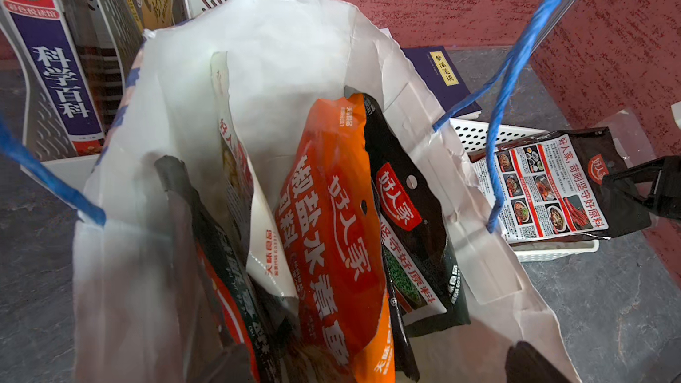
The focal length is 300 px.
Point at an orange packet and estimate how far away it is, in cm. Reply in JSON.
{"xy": [341, 347], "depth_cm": 19.5}
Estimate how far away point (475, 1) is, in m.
0.651
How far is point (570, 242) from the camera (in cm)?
46.1
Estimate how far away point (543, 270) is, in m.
0.506
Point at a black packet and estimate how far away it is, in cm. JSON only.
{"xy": [418, 247], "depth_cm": 19.6}
